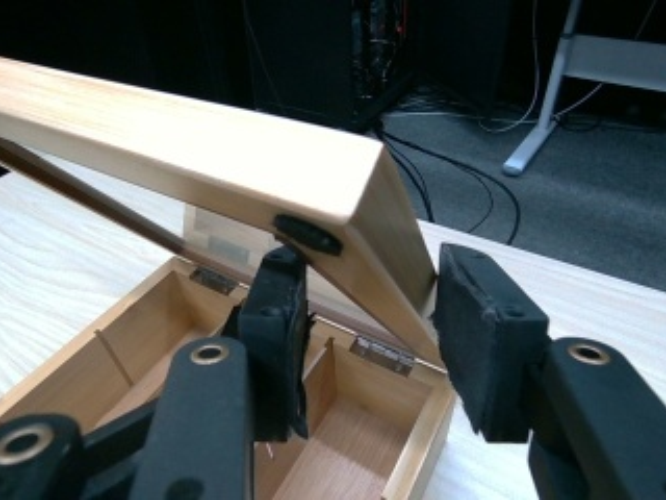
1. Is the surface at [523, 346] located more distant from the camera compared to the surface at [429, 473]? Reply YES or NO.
NO
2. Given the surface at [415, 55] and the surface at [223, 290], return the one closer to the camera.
The surface at [223, 290] is nearer.
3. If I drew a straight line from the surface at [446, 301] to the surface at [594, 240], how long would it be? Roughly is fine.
Around 1450 millimeters.
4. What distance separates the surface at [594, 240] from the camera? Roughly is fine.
1334 millimeters.
